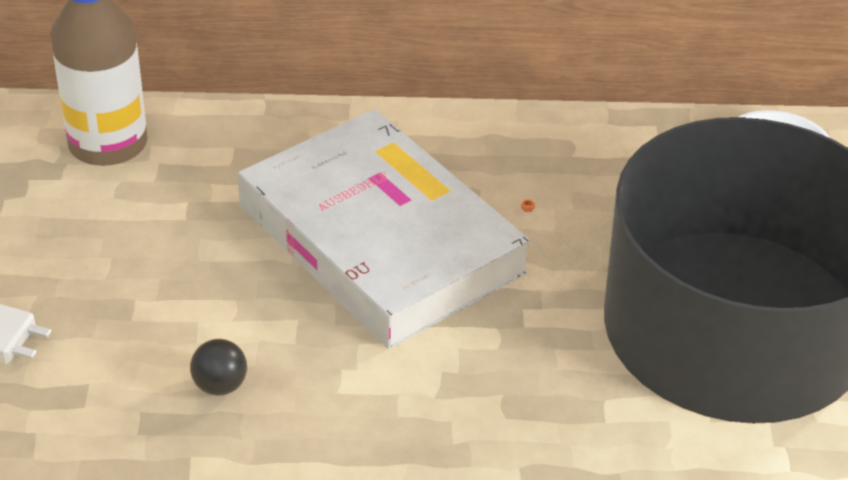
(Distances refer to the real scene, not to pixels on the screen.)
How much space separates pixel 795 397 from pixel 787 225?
0.580 ft

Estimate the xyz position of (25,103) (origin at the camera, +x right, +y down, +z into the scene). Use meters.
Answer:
(-0.335, -0.115, 1.391)

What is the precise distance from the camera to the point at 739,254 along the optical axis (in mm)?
1272

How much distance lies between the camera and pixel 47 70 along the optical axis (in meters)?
1.760

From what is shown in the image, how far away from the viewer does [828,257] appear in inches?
49.37

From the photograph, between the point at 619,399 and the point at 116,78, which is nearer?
the point at 619,399

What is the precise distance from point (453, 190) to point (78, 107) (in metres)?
0.302

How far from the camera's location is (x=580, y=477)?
1115mm

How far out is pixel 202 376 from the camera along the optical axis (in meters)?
1.135

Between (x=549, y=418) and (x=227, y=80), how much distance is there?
2.443ft

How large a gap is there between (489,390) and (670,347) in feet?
0.434

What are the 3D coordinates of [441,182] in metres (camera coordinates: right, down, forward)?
(0.014, -0.044, 1.279)

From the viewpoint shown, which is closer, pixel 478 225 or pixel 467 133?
pixel 478 225

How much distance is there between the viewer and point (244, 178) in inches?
50.31

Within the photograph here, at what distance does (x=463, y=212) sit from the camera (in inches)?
49.39

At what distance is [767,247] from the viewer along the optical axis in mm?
1279

